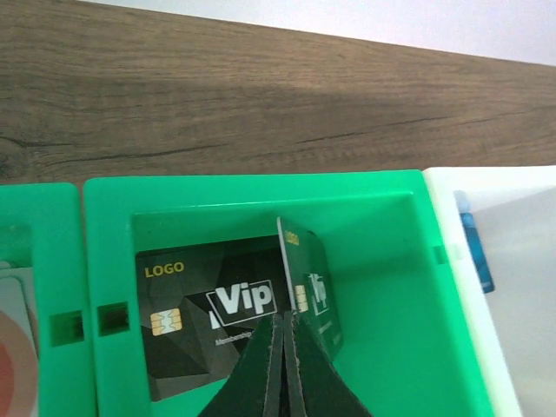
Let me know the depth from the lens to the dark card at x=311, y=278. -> ~133 mm.
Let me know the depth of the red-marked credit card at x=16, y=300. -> ~106 mm.
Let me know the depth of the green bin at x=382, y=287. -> ~149 mm.
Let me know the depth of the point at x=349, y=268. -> ~168 mm.
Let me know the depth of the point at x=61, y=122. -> ~161 mm.
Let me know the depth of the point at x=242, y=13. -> ~217 mm.
